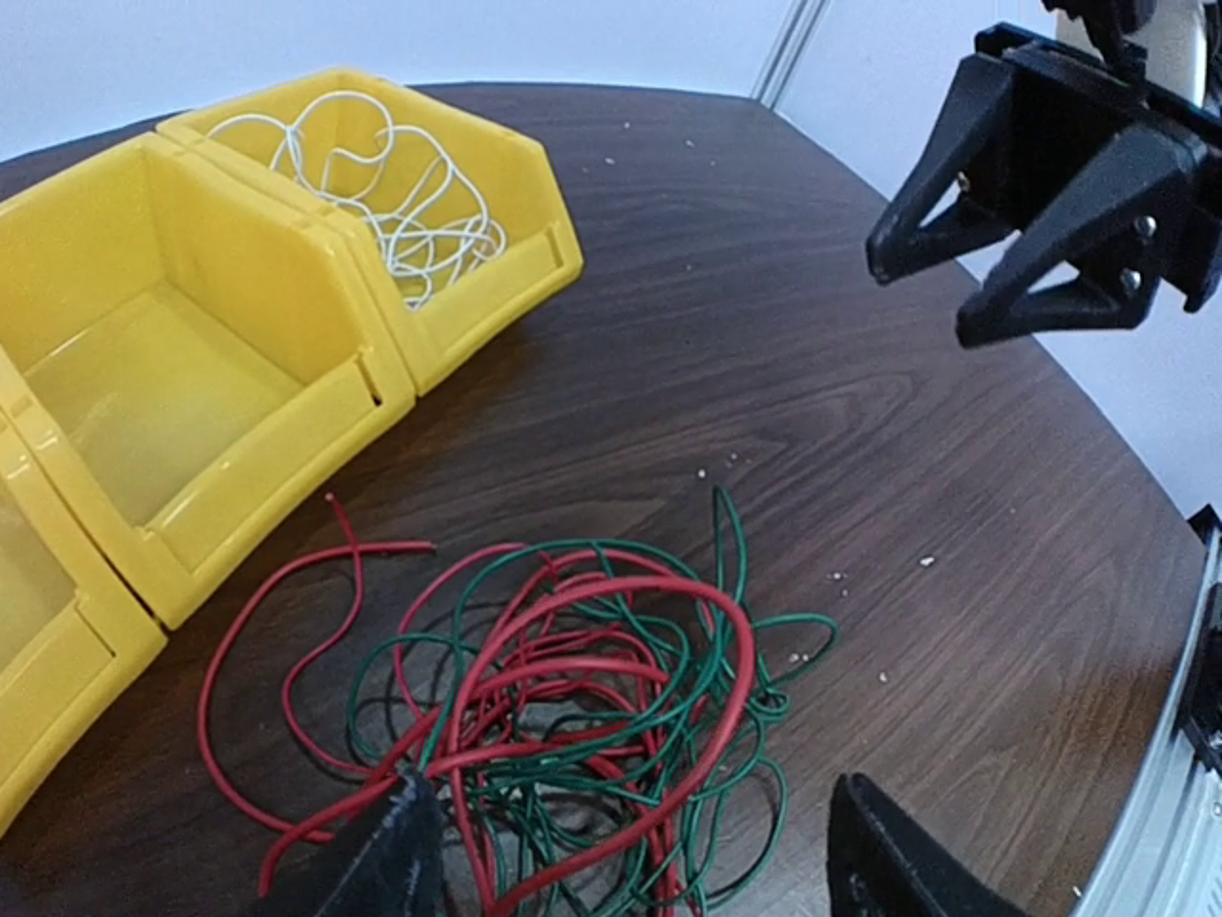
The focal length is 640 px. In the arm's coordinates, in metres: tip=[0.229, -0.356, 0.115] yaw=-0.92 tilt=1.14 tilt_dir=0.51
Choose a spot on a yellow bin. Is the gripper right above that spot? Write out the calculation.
Yellow bin: at (440, 333)
Going straight down, the gripper lands at: (529, 862)
Gap right in the picture ≈ -0.059 m
Gap up in the picture ≈ 0.170 m
Picture right, in the arm's axes = (cos(yaw), sin(yaw)) = (cos(-0.92), sin(-0.92)) = (0.606, -0.796)
Picture up, in the arm's axes = (-sin(yaw), cos(yaw)) = (0.796, 0.606)
Move = gap right * picture right + gap up * picture up = -0.059 * (0.606, -0.796) + 0.170 * (0.796, 0.606) = (0.100, 0.150) m
New position = tip + move = (0.229, -0.356) + (0.100, 0.150) = (0.329, -0.206) m
Length of the move = sqrt(0.100^2 + 0.150^2) = 0.180 m
Lined up (within 0.02 m)? 0.180 >= 0.02, so no
